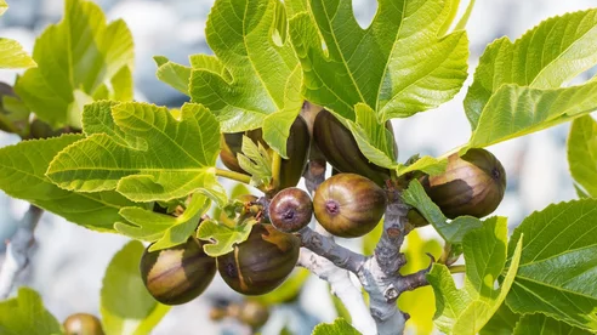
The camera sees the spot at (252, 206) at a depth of 65.9 cm.
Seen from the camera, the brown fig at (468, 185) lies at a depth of 64.0 cm.
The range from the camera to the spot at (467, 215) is 64.6 cm.
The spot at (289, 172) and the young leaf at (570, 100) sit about 15.8 cm from each other.
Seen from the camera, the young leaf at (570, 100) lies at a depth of 58.3 cm.
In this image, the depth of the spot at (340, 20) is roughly 63.7 cm.
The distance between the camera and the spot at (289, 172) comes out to 66.4 cm.
